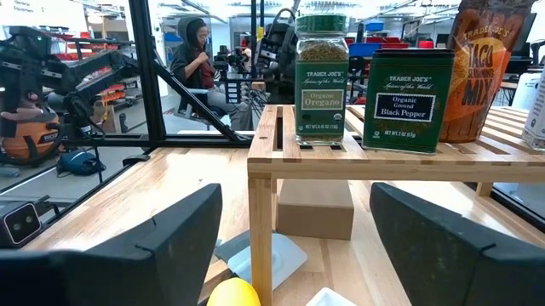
If a printed copy of the photo were rotated by 180 degrees twice, where would the box seen at x=408, y=98 be, right or left?
right
Imagine a barrier running down the right edge of the frame. Which would be nearer to it sideways, the jar or the packet seen at x=481, y=68?
the packet
Is the box seen at x=408, y=98 more or less of a hazard to an arm working on the right side of the view than to one on the left?
more
Poking the packet seen at x=481, y=68 so it moves away from the image's vertical centre line: left or right side?
left
